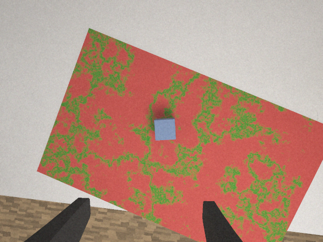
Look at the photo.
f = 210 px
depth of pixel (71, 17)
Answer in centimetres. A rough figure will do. Around 41 centimetres
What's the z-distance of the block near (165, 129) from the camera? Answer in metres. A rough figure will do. Around 0.38 metres
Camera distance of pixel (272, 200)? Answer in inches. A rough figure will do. Around 16 inches
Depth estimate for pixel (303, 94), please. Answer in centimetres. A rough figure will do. Around 40 centimetres
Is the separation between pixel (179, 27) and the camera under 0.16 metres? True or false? False
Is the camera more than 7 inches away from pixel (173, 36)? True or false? True
